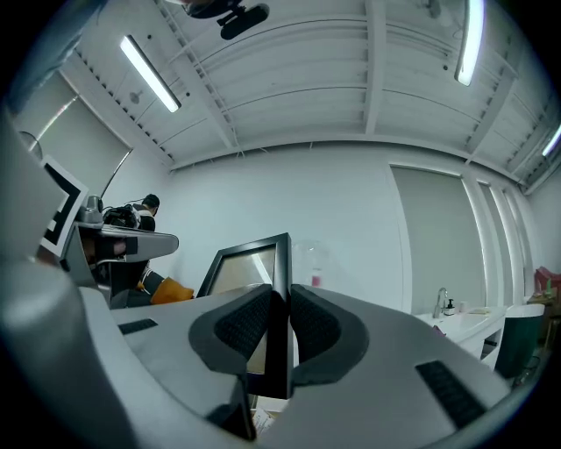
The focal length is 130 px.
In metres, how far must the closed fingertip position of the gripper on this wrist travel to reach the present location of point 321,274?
0.694

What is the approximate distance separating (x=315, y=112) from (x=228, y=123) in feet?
4.017

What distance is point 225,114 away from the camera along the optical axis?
1481mm

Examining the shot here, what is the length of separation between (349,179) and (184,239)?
2.182 metres

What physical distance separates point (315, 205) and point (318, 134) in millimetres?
954

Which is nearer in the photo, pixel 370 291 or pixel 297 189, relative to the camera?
pixel 370 291

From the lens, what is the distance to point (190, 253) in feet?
4.771

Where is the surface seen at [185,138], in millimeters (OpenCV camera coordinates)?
(-1748, -1484, 1886)

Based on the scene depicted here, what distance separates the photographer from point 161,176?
235.8cm

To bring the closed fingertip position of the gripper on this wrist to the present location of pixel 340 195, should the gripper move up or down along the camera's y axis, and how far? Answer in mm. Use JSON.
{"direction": "up", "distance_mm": 301}

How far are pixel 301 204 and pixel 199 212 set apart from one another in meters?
1.408

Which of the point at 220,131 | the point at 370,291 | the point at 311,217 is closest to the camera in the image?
the point at 370,291

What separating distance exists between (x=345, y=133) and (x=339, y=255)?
55.45 inches

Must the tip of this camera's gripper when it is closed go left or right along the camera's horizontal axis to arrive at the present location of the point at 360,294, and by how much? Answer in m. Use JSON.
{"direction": "right", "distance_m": 0.611}

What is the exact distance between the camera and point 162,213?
203.8 centimetres

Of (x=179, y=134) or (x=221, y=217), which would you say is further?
(x=179, y=134)

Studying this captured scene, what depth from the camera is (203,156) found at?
80.87 inches

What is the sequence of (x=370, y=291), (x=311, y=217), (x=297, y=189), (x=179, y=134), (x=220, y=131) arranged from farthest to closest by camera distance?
(x=179, y=134)
(x=220, y=131)
(x=297, y=189)
(x=311, y=217)
(x=370, y=291)

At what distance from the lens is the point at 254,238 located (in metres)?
1.295

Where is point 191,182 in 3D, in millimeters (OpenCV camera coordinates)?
(-1642, -685, 2116)

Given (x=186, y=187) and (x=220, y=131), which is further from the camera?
(x=186, y=187)

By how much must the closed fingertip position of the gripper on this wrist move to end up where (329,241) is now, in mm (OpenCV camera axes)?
(416, 129, 978)

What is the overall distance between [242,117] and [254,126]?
218 millimetres

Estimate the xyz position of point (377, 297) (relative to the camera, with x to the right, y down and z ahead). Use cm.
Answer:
(73.2, 59.0, 79.4)

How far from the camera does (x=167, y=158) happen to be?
233.2cm

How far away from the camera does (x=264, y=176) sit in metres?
1.625

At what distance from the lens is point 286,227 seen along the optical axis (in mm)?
1252
